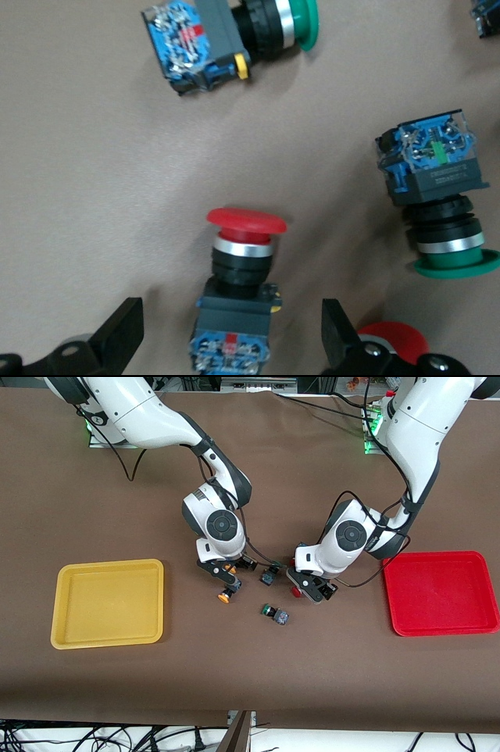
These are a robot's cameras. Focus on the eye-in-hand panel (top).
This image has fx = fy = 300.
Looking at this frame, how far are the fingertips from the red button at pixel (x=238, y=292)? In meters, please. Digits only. 0.030
